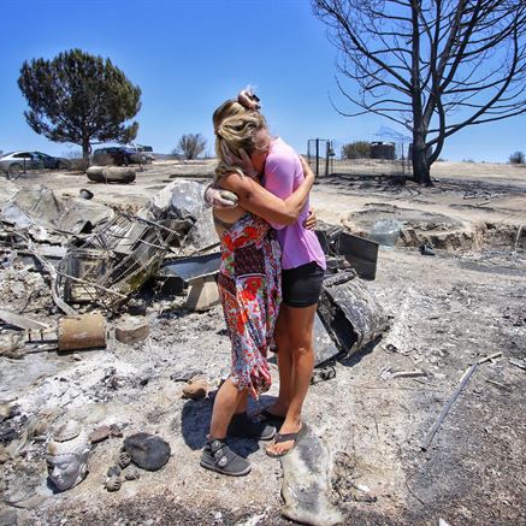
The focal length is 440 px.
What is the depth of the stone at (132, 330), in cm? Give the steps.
Edges: (114, 330), (150, 330)
True size ≈ 30.5 cm
Apparent size = 150 - 114 = 36 px
Distance from the camera = focal length · true size / apparent size = 440 · 30.5 / 36 = 372.8 cm
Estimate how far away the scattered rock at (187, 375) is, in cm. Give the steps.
Edges: (171, 379), (203, 373)
True size ≈ 23.7 cm
Apparent size = √((203 - 171)² + (379 - 373)²) = 33 px
Distance from the camera = focal length · true size / apparent size = 440 · 23.7 / 33 = 316.0 cm
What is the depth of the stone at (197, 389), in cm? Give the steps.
Edges: (182, 388), (209, 388)
True size ≈ 17.2 cm
Apparent size = 209 - 182 = 27 px
Distance from the camera = focal length · true size / apparent size = 440 · 17.2 / 27 = 280.3 cm
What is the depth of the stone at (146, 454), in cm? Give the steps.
Edges: (123, 450), (171, 450)
True size ≈ 25.0 cm
Apparent size = 171 - 123 = 48 px
Distance from the camera = focal length · true size / apparent size = 440 · 25.0 / 48 = 229.2 cm
